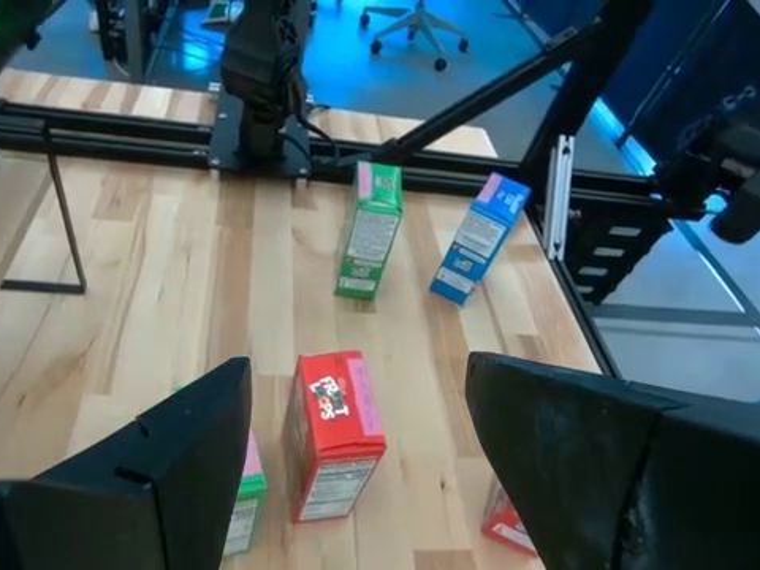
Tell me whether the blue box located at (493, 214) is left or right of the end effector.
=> right
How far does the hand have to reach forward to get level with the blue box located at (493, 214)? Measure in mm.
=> 385
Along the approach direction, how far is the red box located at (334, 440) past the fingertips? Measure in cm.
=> 15.7
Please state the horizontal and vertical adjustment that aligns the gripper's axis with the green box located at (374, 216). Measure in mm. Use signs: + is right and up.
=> 46, -38
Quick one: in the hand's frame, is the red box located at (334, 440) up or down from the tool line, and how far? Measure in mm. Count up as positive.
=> -130
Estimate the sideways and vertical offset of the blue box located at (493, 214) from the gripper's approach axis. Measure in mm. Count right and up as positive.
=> 161, -41
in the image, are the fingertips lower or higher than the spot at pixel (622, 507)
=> Higher.
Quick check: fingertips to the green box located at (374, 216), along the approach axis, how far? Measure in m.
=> 0.360
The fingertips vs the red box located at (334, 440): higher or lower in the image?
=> Higher.
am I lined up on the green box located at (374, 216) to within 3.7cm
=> No.
